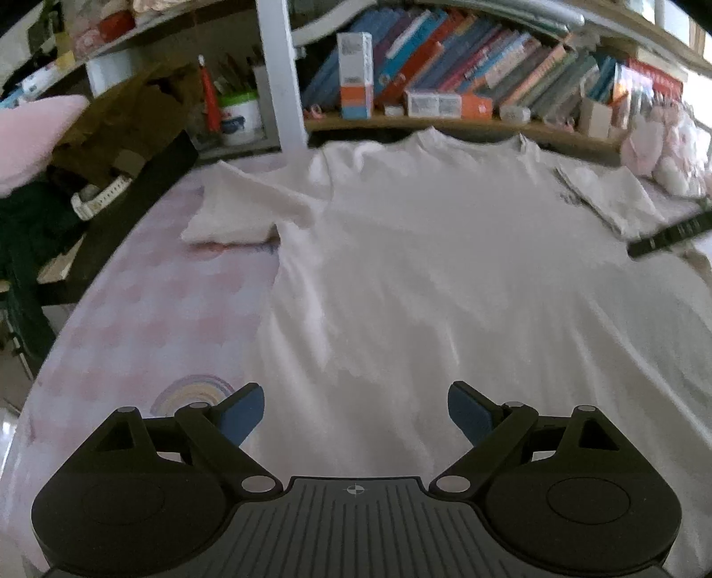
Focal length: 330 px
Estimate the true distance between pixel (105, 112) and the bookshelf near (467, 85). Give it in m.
0.573
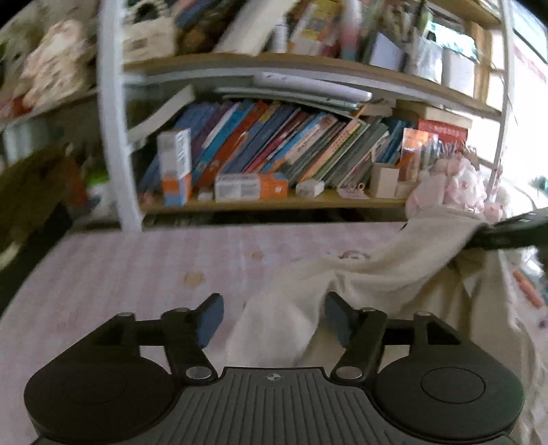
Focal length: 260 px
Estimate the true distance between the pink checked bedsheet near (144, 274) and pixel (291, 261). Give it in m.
0.232
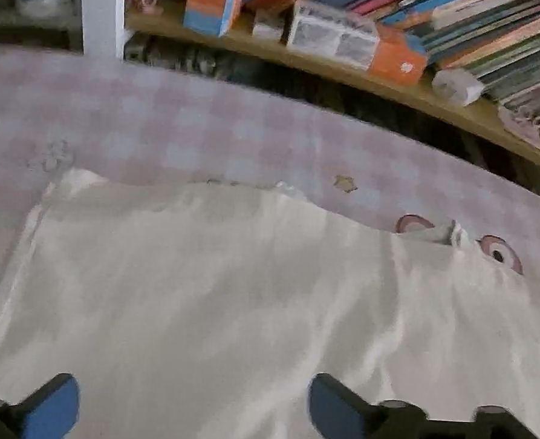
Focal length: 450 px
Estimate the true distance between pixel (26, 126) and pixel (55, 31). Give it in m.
0.198
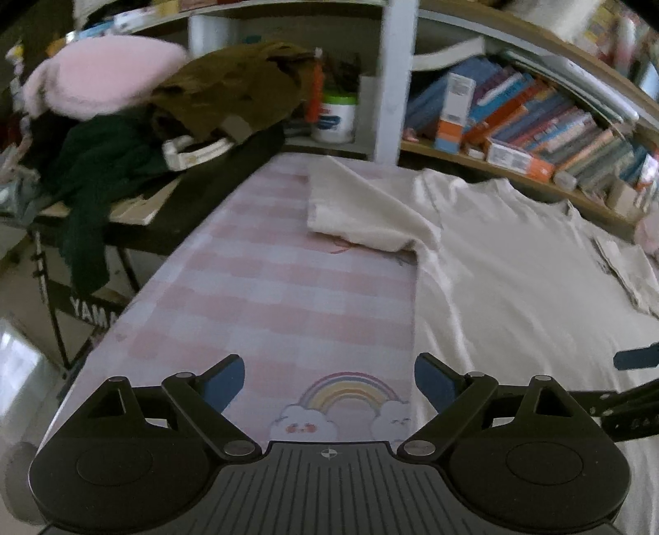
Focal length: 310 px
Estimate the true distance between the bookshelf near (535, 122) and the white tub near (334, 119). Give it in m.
0.401
